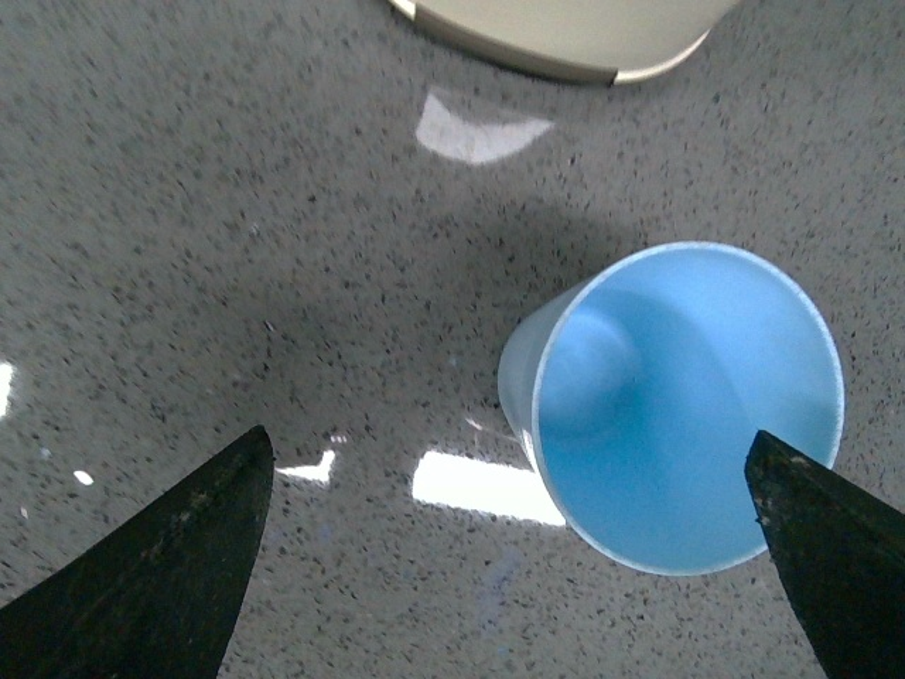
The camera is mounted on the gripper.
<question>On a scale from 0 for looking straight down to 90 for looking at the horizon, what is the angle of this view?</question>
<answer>~9 degrees</answer>
